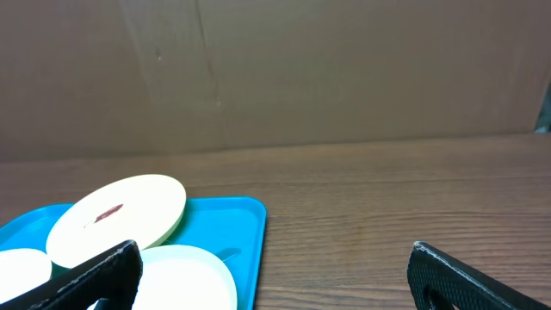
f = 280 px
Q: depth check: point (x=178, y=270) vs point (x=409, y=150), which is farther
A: point (x=409, y=150)
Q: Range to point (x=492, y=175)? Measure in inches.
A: 17.0 inches
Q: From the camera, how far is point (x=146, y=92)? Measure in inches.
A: 23.8 inches
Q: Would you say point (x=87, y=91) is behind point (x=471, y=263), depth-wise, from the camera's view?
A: yes
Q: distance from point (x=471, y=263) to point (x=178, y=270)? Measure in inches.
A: 12.6 inches
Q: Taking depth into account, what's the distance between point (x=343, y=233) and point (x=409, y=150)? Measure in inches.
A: 10.9 inches
